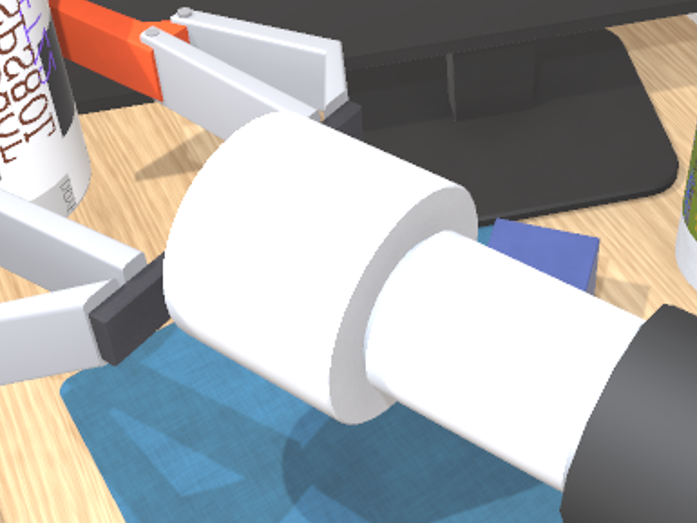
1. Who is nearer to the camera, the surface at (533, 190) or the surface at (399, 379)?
The closer one is the surface at (399, 379).
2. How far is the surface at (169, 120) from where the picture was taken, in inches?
Roughly 32.0 in.
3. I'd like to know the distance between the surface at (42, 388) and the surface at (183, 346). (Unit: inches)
Straight line: 3.3 in.
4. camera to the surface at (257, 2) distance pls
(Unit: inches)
25.7 in.
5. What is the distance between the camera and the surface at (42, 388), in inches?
About 26.7 in.
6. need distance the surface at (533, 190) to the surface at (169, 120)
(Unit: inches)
It comes to 10.8 in.
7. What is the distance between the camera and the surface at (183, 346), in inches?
About 26.9 in.
